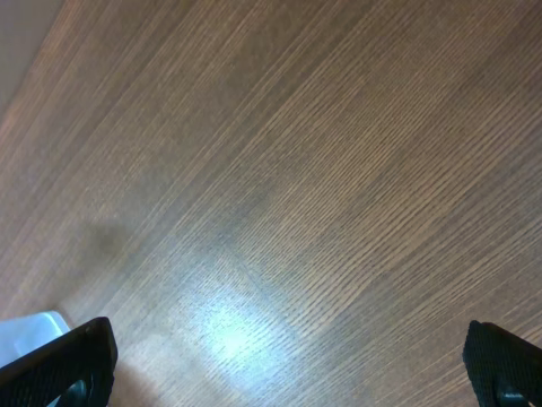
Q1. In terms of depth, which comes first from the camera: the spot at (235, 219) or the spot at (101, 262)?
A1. The spot at (235, 219).

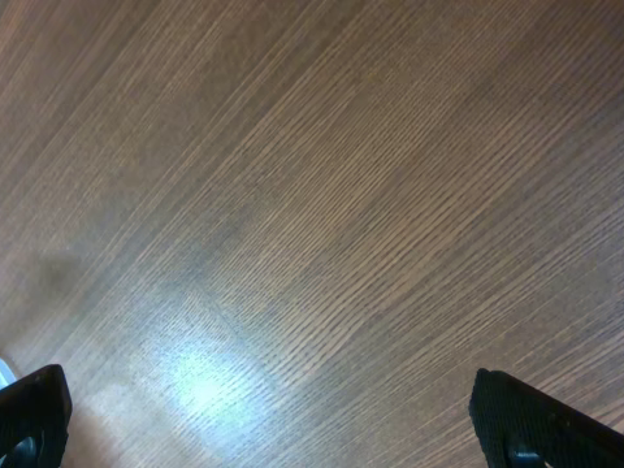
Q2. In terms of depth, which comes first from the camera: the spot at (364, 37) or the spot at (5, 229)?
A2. The spot at (364, 37).

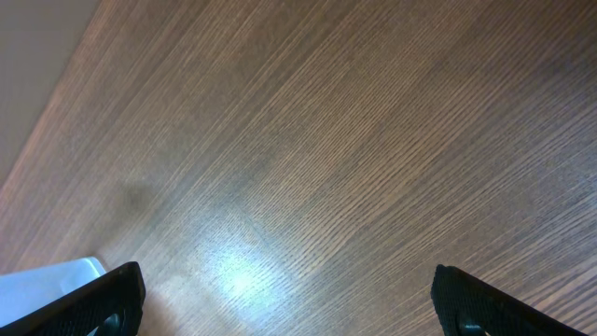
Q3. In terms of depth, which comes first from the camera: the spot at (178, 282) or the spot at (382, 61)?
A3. The spot at (382, 61).

